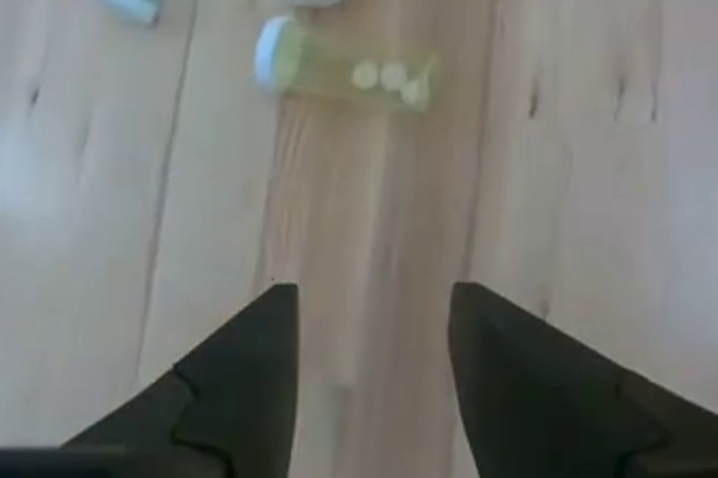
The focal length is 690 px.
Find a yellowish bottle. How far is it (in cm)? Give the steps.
Pixel: (315, 66)
Edges: (258, 47), (432, 95)
Size in the image = √((432 − 258)² + (95 − 47)²) = 180 px
Real size ≈ 6.3 cm
Depth = focal length × real size / size in the image = 690 × 6.3 / 180 = 24.1 cm
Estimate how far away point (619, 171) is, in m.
0.219
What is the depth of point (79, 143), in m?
0.296
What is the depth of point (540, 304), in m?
0.221
